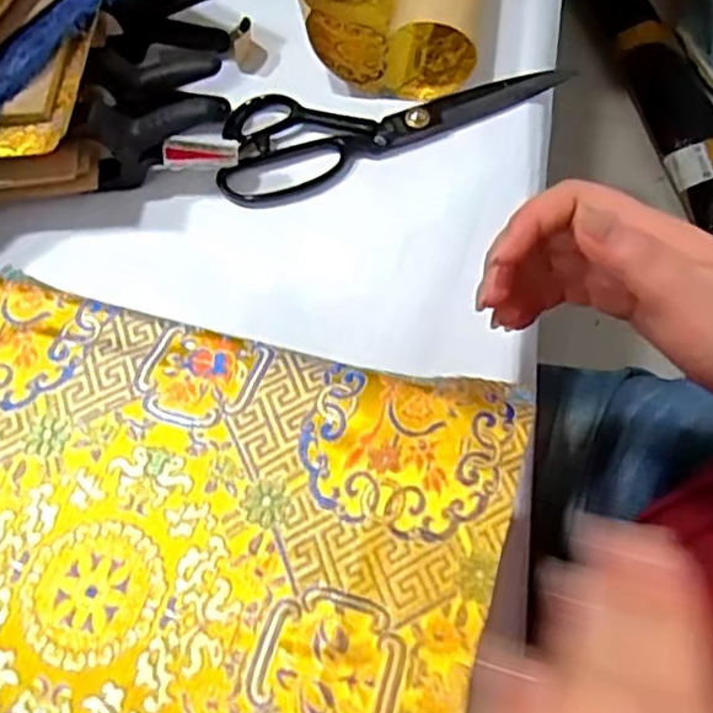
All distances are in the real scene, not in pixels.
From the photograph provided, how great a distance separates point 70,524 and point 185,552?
3.8 centimetres

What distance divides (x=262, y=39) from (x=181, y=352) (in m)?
0.352

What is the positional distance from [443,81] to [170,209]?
0.666 feet

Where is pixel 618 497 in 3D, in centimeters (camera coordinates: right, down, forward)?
(17.5, 9.3, 49.6)

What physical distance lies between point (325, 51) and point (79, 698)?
0.419 metres

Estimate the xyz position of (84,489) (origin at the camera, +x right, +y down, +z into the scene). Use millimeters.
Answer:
(-87, 42, 247)

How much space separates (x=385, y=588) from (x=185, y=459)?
77 mm

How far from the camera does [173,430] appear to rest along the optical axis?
254 mm

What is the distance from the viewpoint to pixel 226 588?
0.763 ft

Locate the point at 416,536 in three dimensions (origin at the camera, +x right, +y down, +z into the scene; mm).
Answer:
(19, 56, 237)

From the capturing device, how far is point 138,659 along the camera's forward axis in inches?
8.87

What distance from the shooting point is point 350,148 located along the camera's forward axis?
473 mm

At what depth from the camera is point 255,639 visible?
8.89 inches

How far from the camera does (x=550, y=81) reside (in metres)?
0.486

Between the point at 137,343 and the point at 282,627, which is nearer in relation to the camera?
the point at 282,627

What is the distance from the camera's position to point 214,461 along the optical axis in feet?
0.817

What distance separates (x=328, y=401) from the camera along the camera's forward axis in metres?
0.255

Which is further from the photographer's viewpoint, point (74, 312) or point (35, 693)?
point (74, 312)

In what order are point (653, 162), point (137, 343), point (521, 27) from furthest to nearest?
1. point (653, 162)
2. point (521, 27)
3. point (137, 343)

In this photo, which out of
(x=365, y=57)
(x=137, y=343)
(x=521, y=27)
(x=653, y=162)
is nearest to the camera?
(x=137, y=343)

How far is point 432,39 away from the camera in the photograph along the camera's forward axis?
513 millimetres

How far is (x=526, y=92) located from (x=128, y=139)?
0.261m
